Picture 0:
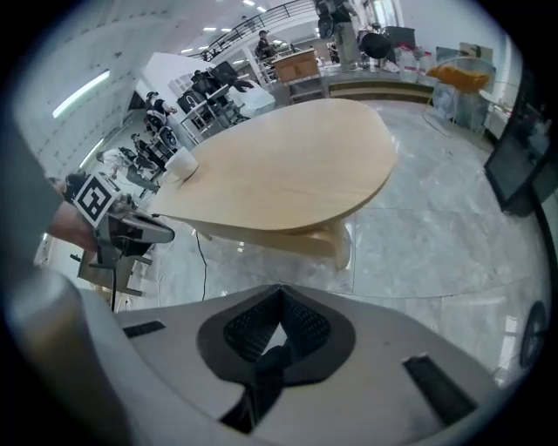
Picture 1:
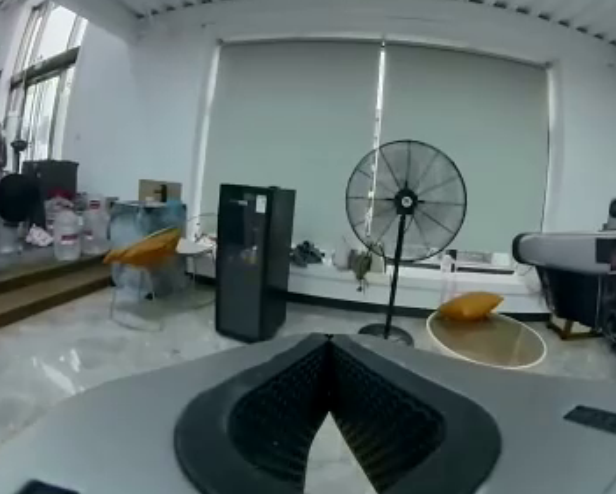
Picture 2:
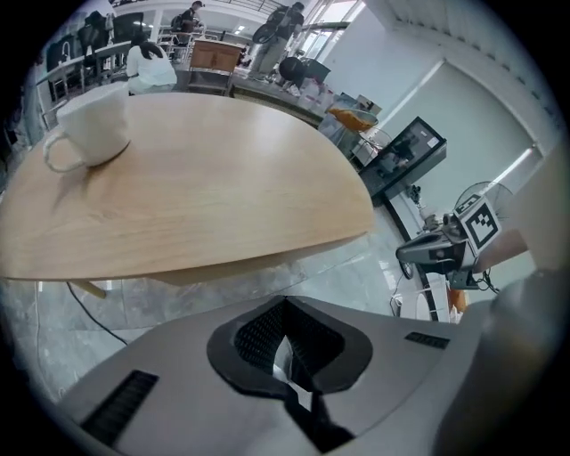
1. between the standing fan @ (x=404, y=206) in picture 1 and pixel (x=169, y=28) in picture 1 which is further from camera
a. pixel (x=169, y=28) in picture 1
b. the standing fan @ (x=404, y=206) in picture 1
a
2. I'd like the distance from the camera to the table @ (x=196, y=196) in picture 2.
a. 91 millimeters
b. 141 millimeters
b
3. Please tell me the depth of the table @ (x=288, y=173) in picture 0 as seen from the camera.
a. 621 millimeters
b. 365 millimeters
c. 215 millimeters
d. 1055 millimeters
c
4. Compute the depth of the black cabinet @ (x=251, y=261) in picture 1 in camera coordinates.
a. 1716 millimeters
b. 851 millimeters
a
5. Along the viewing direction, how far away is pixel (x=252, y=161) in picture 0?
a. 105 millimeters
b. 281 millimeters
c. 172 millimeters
b
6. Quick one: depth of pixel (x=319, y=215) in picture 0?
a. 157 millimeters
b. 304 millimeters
a
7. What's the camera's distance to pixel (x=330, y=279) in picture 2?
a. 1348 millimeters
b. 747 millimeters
b
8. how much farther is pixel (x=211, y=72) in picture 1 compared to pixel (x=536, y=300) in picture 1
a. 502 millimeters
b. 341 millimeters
b
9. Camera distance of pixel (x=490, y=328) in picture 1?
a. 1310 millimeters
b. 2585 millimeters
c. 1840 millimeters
a
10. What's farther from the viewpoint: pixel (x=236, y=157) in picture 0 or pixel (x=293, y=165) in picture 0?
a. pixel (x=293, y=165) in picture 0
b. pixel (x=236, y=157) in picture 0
b
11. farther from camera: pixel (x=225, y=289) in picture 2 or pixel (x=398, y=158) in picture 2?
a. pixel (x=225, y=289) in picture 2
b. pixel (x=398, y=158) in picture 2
b
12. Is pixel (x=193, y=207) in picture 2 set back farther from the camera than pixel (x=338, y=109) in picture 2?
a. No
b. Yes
a
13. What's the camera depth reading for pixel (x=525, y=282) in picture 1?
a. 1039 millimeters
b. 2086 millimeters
b
